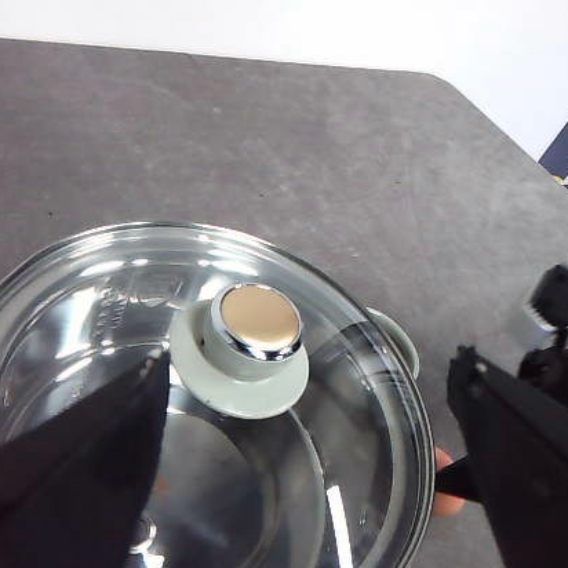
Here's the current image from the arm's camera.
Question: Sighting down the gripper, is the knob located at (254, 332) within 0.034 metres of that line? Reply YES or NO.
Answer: NO

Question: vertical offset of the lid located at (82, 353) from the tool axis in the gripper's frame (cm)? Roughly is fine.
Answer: down: 10

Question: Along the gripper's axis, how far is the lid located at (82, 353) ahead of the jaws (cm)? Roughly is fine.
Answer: 19

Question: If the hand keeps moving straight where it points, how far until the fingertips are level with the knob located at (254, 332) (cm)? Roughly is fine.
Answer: 14

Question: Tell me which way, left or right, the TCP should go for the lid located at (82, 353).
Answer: left

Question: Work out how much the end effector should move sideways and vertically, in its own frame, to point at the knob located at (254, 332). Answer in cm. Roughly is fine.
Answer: left: 3 and down: 6

